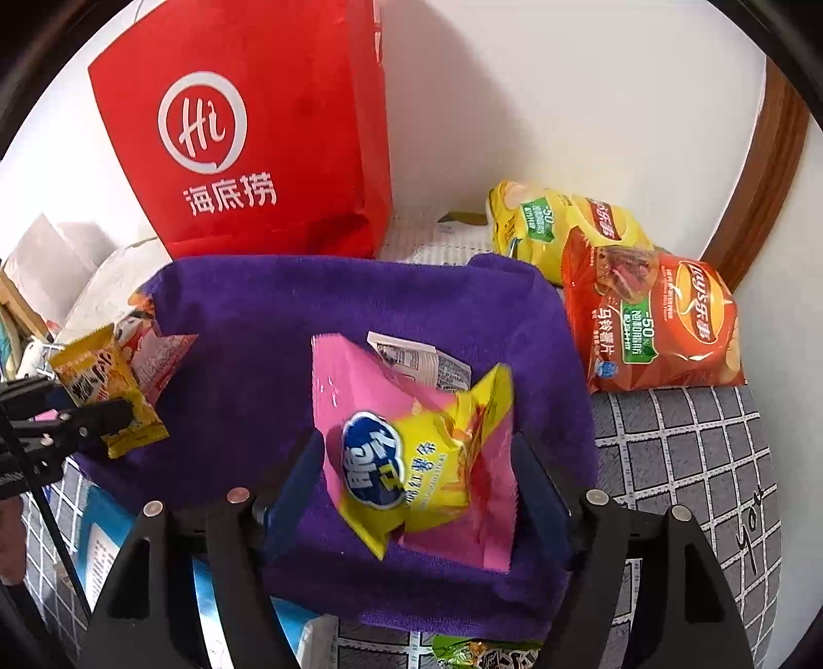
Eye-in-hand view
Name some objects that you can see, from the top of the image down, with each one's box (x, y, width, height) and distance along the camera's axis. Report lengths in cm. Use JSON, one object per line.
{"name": "yellow snack bag", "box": [487, 181, 167, 104], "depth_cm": 21.8}
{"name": "red chip bag", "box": [562, 230, 182, 162], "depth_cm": 16.9}
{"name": "purple towel", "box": [78, 255, 519, 385], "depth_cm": 18.5}
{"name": "white plastic packet", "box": [367, 331, 104, 61], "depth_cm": 17.0}
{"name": "pink snack bag", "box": [312, 334, 205, 238], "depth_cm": 10.5}

